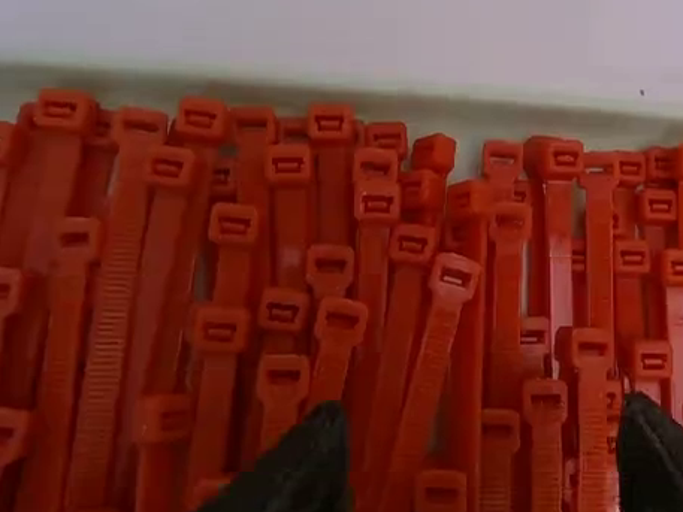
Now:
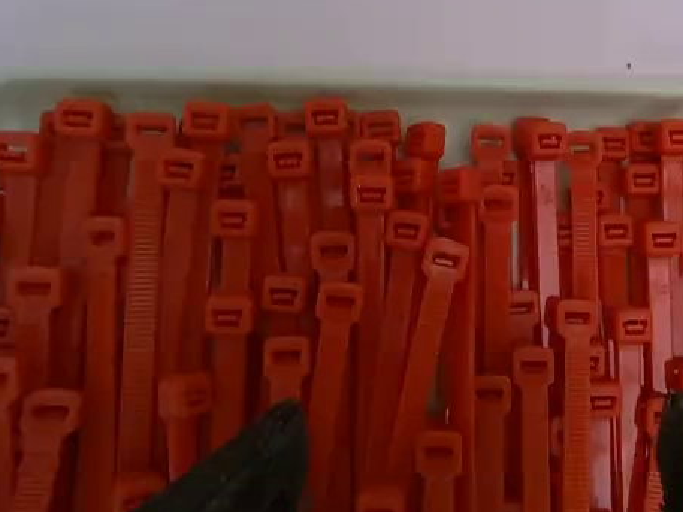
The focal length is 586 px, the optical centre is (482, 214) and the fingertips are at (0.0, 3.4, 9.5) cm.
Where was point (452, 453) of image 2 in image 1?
[455, 495]
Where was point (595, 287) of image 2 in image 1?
[610, 317]
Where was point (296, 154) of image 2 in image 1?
[297, 159]
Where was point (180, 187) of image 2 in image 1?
[167, 187]
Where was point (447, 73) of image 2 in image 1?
[457, 88]
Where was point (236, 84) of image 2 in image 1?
[236, 84]
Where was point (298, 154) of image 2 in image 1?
[299, 159]
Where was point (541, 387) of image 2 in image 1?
[554, 424]
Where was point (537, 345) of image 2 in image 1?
[548, 378]
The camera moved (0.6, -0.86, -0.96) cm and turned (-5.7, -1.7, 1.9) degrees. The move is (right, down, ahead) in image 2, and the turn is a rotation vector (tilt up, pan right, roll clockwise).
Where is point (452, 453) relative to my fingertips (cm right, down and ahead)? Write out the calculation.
Same point in image 1: (455, 495)
Lens distortion: small
Corrected for the turn = (455, 495) rotated by (5.7, 1.7, -1.9) degrees = (481, 427)
Disparity in x = 481 - 452 = 29 px
Pixels from centre = 481 - 482 = -1 px
Depth = (focal length * move right - pixels from centre * move ahead) / disparity = (586 * 0.6 - (-1) * (-0.96)) / 29 = (351.6 - 0.96) / 29 = 350.64 / 29 = 12.1 cm
Right of the camera = (x - centre x) * depth / focal length = (452 - 482) * 12.1 / 586 = -0.6 cm
Down from the camera = (y - centre y) * depth / focal length = (453 - 214) * 12.1 / 586 = 4.9 cm
From the fingertips = (right, down, depth) - fingertips = (-0.6, 4.9, 12.1) - (0.0, 3.4, 9.5) = (-0.6, 1.5, 2.6) cm
Between the fingers? no
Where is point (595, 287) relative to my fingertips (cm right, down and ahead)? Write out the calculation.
Same point in image 1: (610, 317)
Lens distortion: small
Corrected for the turn = (610, 317) rotated by (5.7, 1.7, -1.9) degrees = (629, 254)
Disparity in x = 629 - 595 = 34 px
Pixels from centre = 629 - 482 = 147 px
Depth = (focal length * move right - pixels from centre * move ahead) / disparity = (586 * 0.6 - 147 * (-0.96)) / 34 = (351.6 - (-141.12)) / 34 = 492.72 / 34 = 14.5 cm
Right of the camera = (x - centre x) * depth / focal length = (595 - 482) * 14.5 / 586 = 2.8 cm
Down from the camera = (y - centre y) * depth / focal length = (287 - 214) * 14.5 / 586 = 1.8 cm
From the fingertips = (right, down, depth) - fingertips = (2.8, 1.8, 14.5) - (0.0, 3.4, 9.5) = (2.8, -1.6, 5.0) cm
Between the fingers? no
